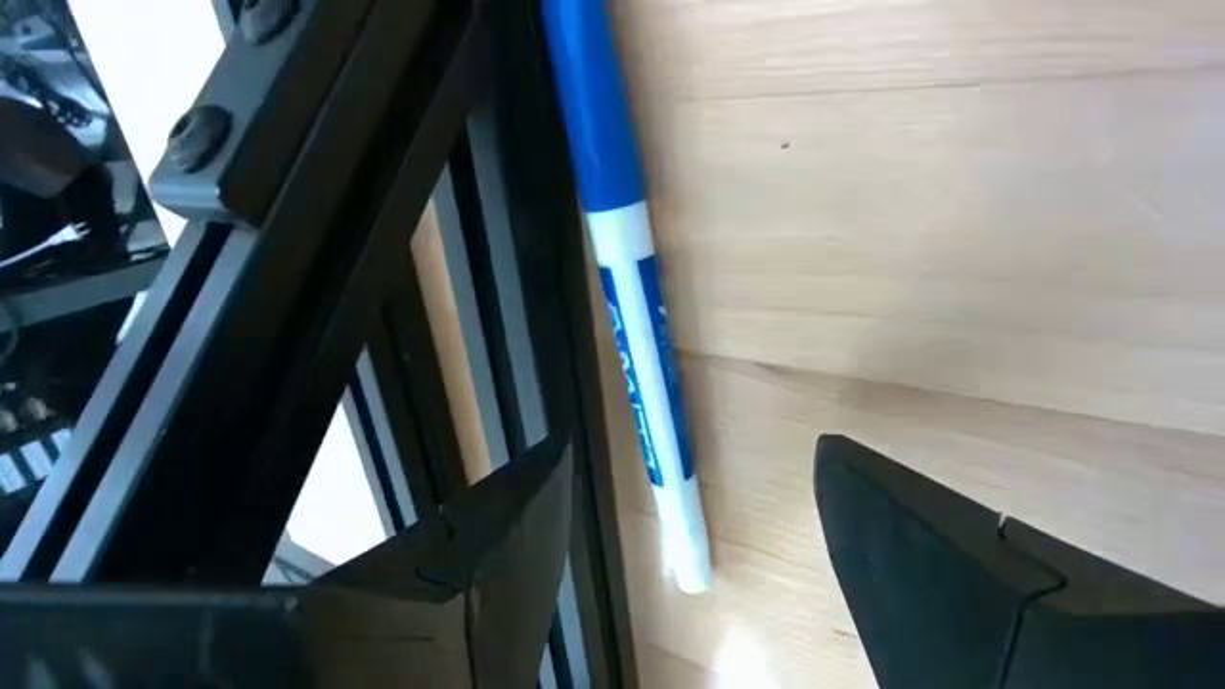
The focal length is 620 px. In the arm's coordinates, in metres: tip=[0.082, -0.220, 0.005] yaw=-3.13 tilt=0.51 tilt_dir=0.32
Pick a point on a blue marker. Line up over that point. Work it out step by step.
Blue marker: at (623, 288)
Going straight down, the gripper lands at: (715, 404)
Offset right in the picture ≈ -0.017 m
Offset up in the picture ≈ 0.024 m
Picture right, in the arm's axes = (cos(yaw), sin(yaw)) = (cos(-3.13), sin(-3.13)) = (-1.000, -0.012)
Picture up, in the arm's axes = (-sin(yaw), cos(yaw)) = (0.012, -1.000)
Move = offset right · picture right + offset up · picture up = -0.017 · (-1.000, -0.012) + 0.024 · (0.012, -1.000) = (0.017, -0.024) m
Target = tip + move = (0.082, -0.220) + (0.017, -0.024) = (0.099, -0.244) m
Length of the move = √(0.017² + (-0.024)²) = 0.029 m
Lined up before moving (within 0.02 m)? 0.029 ≥ 0.02, so no
